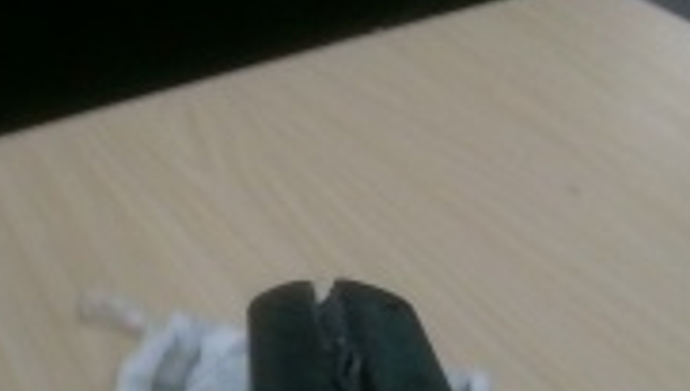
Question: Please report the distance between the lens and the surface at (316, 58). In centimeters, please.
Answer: 52.1 centimetres

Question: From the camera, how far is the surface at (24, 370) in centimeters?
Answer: 31.0 centimetres

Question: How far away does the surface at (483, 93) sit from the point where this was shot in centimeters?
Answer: 50.1 centimetres

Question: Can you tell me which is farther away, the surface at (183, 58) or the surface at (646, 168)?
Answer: the surface at (183, 58)

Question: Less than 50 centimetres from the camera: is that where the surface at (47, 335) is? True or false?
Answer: true

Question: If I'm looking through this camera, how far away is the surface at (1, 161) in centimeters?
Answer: 41.9 centimetres

